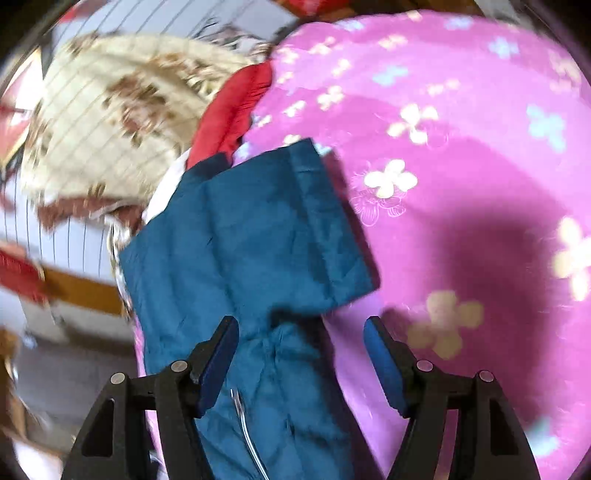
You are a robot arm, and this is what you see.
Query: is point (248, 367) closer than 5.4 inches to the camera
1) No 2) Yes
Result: 1)
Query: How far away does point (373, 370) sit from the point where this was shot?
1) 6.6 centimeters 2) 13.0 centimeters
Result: 2)
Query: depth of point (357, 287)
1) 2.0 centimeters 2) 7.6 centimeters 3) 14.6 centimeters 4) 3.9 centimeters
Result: 3)
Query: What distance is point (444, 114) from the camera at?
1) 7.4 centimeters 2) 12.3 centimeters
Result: 2)
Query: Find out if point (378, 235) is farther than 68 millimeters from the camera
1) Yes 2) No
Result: 1)
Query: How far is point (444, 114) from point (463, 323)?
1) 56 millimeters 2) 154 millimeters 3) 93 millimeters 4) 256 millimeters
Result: 2)
